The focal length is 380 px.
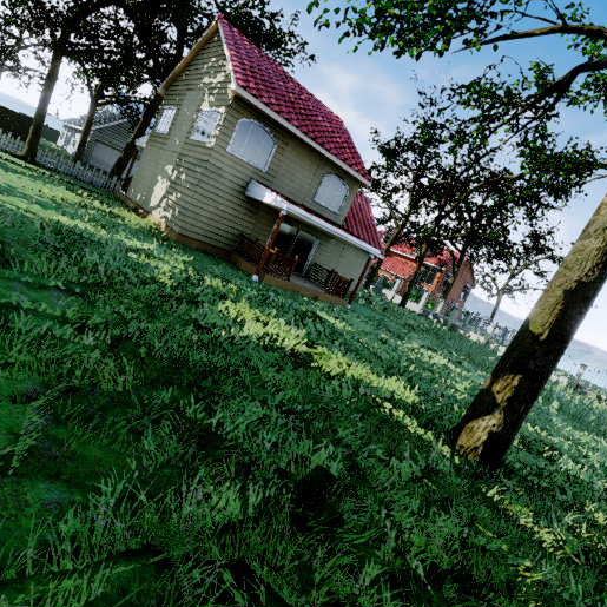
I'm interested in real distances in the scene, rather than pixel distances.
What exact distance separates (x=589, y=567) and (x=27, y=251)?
360 inches

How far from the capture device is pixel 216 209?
50.7ft

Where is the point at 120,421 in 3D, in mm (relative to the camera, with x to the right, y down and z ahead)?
(-1620, 1036, 3512)

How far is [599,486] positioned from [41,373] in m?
9.49

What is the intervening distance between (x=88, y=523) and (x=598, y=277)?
23.0 feet

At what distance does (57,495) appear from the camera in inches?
101

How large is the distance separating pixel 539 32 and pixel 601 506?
9.27 m

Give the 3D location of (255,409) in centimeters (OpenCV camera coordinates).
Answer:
(-56, 124, 458)

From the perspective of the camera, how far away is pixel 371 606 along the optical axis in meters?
2.69

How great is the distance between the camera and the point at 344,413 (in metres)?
5.68

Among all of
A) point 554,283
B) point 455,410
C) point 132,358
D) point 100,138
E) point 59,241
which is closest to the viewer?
point 132,358

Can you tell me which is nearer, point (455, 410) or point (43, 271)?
point (43, 271)

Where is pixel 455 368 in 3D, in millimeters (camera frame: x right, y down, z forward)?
(5853, 2443, 14386)

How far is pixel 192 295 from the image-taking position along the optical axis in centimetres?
789

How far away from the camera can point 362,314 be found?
18.6 m

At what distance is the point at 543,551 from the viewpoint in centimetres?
425

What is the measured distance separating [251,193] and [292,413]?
1245 cm

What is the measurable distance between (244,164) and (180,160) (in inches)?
121

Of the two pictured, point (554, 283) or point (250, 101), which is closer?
point (554, 283)

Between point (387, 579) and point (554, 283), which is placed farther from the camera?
point (554, 283)

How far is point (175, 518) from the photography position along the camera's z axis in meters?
2.66

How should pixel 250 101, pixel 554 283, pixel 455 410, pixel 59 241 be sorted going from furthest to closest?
pixel 250 101, pixel 455 410, pixel 59 241, pixel 554 283

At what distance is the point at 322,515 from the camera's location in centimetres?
343
